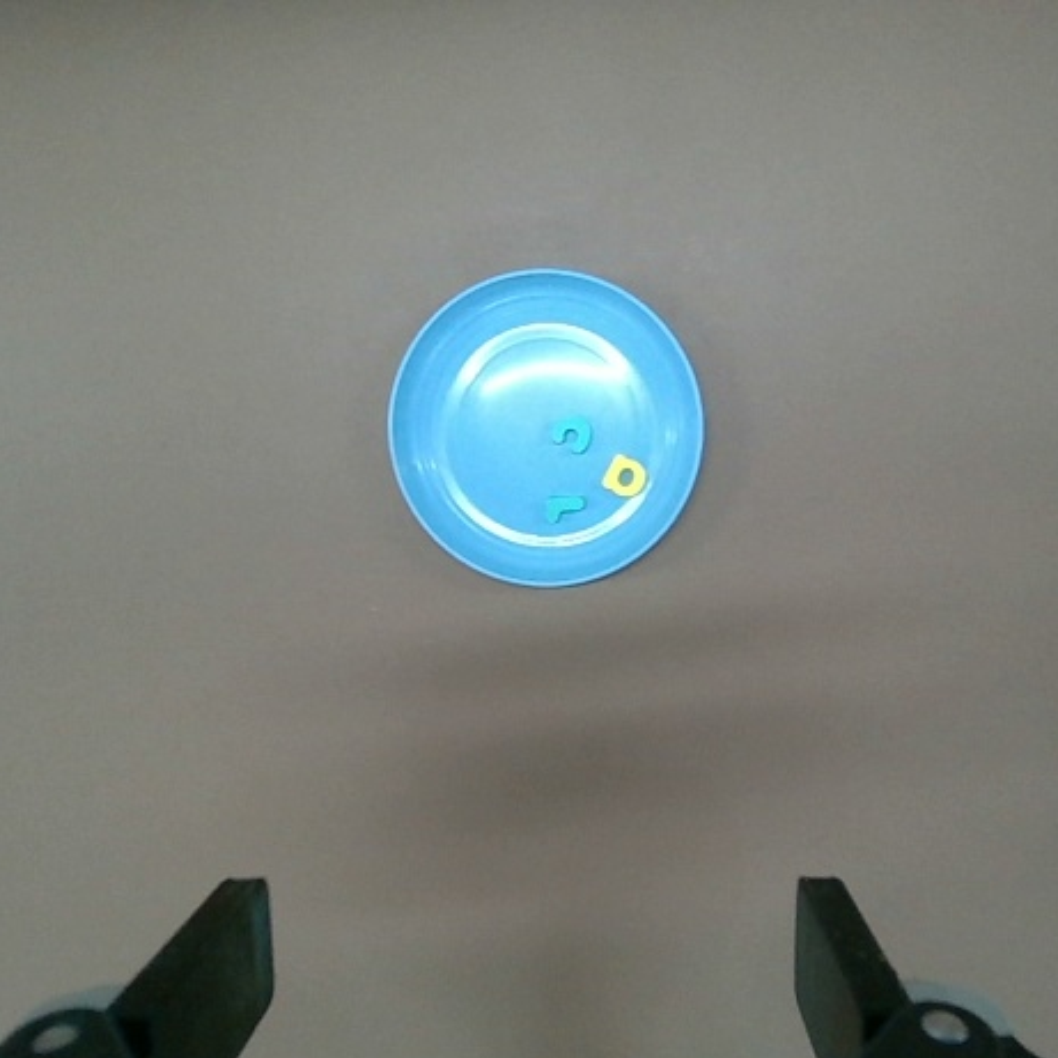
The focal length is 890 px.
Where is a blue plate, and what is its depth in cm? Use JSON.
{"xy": [547, 402], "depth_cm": 57.4}
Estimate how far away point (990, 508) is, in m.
0.586
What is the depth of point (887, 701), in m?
0.606
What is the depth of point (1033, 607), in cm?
59.6
